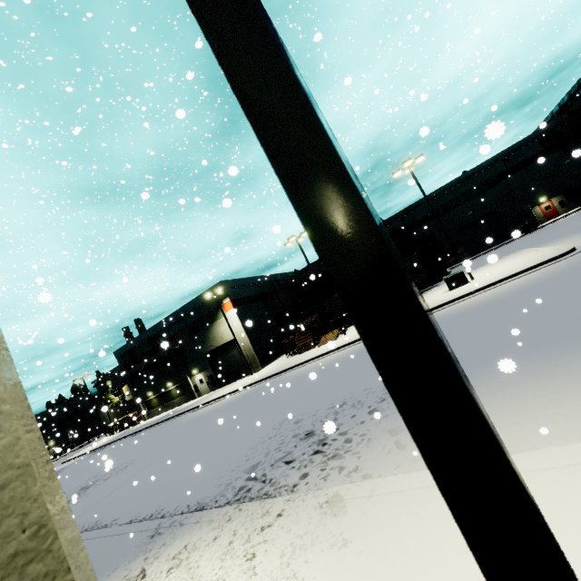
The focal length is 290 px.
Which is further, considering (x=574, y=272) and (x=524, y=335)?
(x=574, y=272)

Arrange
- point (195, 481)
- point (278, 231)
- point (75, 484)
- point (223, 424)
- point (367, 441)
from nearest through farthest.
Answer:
point (278, 231) < point (367, 441) < point (195, 481) < point (223, 424) < point (75, 484)

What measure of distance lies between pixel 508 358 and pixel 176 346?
35695 millimetres

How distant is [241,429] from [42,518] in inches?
560

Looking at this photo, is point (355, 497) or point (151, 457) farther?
point (151, 457)

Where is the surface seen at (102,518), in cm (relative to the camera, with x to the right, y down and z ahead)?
(-705, 855, 1088)

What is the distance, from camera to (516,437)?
485 centimetres

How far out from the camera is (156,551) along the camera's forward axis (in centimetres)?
628

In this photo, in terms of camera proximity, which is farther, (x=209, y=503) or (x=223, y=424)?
(x=223, y=424)

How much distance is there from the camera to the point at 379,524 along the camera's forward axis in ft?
13.5

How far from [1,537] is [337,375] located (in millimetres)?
14844

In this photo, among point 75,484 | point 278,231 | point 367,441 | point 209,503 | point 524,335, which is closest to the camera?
point 278,231

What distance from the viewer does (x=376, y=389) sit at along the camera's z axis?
396 inches

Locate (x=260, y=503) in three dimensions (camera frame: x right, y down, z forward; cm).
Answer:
(-64, 445, 607)

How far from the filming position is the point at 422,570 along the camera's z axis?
323 cm

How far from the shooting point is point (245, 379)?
30.4 m

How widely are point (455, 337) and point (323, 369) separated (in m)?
8.21

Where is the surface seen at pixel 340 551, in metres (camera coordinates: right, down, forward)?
(0.69, 3.59, 4.00)

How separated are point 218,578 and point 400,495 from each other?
3.18 metres

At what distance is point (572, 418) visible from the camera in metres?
4.65

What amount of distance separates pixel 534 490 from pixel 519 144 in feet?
158

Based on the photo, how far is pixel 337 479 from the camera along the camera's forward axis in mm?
6117

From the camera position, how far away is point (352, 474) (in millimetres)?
6047
